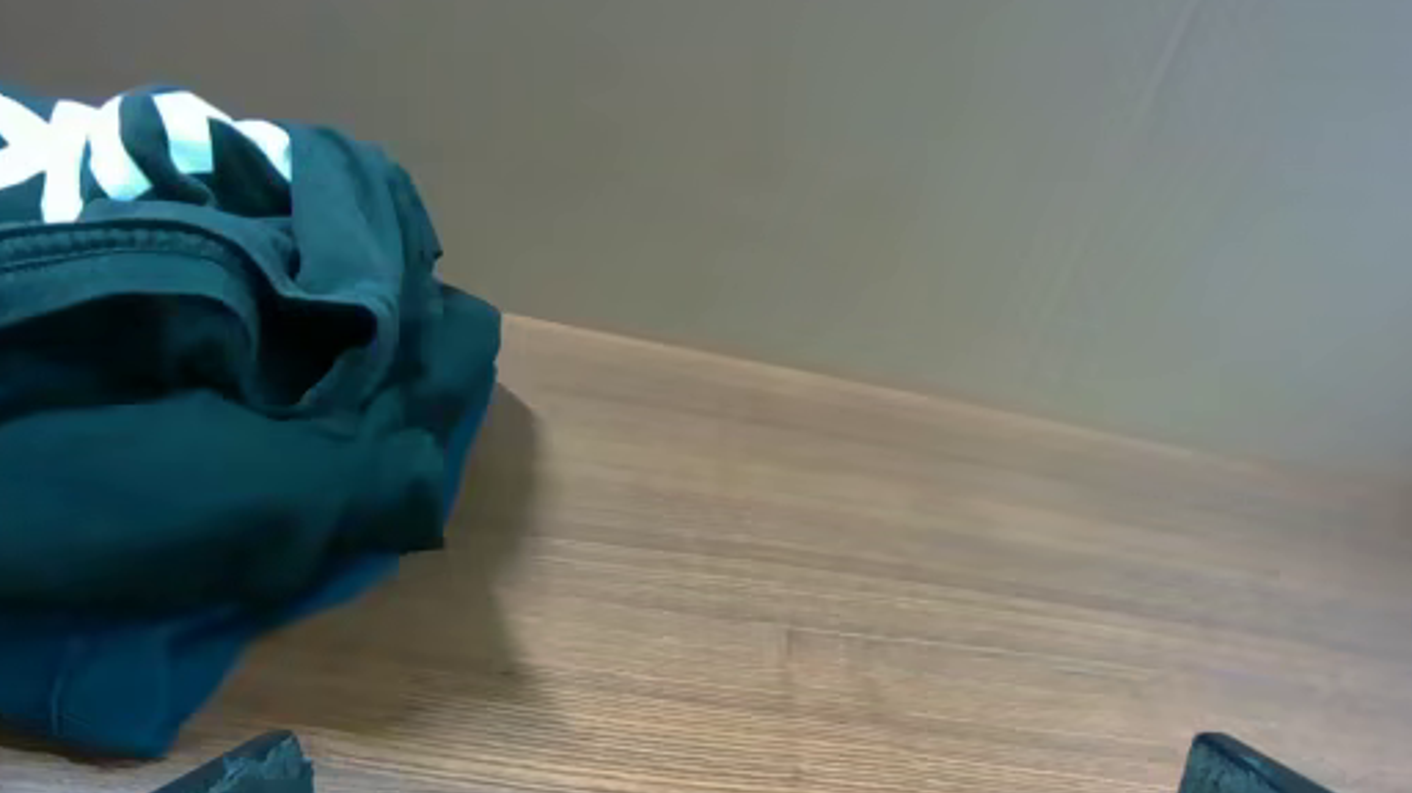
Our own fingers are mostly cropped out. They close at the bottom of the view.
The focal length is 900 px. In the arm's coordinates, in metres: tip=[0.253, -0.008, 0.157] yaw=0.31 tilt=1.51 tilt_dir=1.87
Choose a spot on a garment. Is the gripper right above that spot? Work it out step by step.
Garment: pixel (185, 362)
Spot straight below the gripper: below the image
Error right in the image: about -0.165 m
Error up in the image: about 0.189 m
Image right, in the arm's axes = (cos(yaw), sin(yaw)) = (cos(0.31), sin(0.31)) = (0.952, 0.305)
Image up, in the arm's axes = (-sin(yaw), cos(yaw)) = (-0.305, 0.952)
Move = error right * image right + error up * image up = -0.165 * (0.952, 0.305) + 0.189 * (-0.305, 0.952) = (-0.215, 0.130) m
Goal = tip + move = (0.253, -0.008) + (-0.215, 0.130) = (0.038, 0.122) m
Distance to move = sqrt((-0.215)^2 + 0.130^2) = 0.251 m
Lined up (within 0.02 m)? 0.251 >= 0.02, so no
